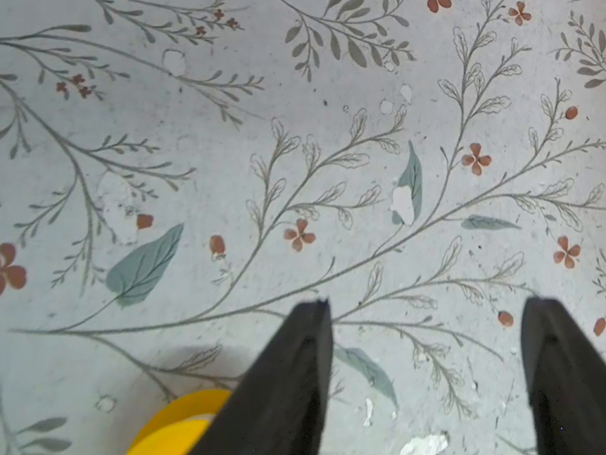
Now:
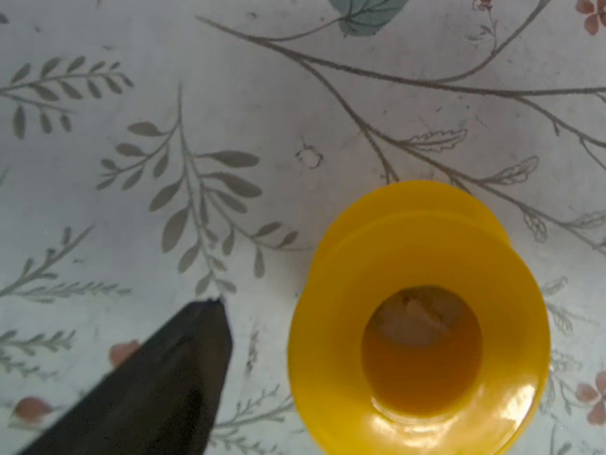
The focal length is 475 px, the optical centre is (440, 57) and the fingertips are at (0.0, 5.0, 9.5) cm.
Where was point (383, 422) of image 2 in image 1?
out of view
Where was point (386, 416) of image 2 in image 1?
out of view
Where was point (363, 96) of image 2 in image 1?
[141, 346]
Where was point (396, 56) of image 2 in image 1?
[162, 310]
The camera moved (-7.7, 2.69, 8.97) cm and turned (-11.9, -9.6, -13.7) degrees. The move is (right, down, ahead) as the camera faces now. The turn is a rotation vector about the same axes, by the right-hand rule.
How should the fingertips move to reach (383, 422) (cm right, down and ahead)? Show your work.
Same point in image 1: out of view, so can't triangulate
Estimated depth ≈ 9.9 cm
Right of the camera ≈ -1.2 cm
Down from the camera ≈ 7.2 cm
From the fingertips = (right, down, depth) − fingertips = (-1.2, 7.2, 9.9) − (0.0, 5.0, 9.5) = (-1.2, 2.2, 0.4) cm
Between the fingers? no
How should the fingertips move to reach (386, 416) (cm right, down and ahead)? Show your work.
Same point in image 1: out of view, so can't triangulate
Estimated depth ≈ 10.0 cm
Right of the camera ≈ -1.1 cm
Down from the camera ≈ 7.1 cm
From the fingertips = (right, down, depth) − fingertips = (-1.1, 7.1, 10.0) − (0.0, 5.0, 9.5) = (-1.1, 2.1, 0.5) cm
Between the fingers? no
